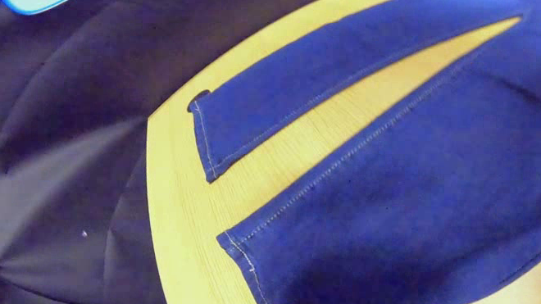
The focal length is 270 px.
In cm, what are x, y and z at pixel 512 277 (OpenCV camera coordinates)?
(14.7, 8.2, 9.0)

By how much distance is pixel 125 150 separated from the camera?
1.748 feet

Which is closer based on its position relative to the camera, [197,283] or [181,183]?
[197,283]

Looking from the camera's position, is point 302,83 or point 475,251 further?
point 302,83

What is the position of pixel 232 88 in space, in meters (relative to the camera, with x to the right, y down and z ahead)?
(-0.061, -0.114, 0.397)

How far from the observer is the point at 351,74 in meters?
0.284

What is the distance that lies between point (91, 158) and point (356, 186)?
1.761ft

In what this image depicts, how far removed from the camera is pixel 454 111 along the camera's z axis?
0.185 meters

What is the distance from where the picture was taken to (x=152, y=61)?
0.434 meters

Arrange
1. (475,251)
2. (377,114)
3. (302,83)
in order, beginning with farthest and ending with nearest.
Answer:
(302,83) > (377,114) > (475,251)

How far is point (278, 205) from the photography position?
21.5 cm

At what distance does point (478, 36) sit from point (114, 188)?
733 millimetres

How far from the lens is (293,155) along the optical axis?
251mm

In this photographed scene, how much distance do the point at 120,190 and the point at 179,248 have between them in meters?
0.381

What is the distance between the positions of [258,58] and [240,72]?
4.4 cm

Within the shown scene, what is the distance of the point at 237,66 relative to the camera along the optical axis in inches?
17.81

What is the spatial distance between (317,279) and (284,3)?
55.7cm

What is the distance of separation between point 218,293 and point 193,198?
131 mm

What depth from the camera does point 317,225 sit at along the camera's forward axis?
189 millimetres

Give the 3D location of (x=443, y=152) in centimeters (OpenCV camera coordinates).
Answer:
(13.2, -0.5, 17.1)

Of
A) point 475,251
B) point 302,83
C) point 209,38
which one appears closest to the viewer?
point 475,251

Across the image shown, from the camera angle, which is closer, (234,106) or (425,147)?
(425,147)

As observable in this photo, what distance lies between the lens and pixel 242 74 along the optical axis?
409 millimetres
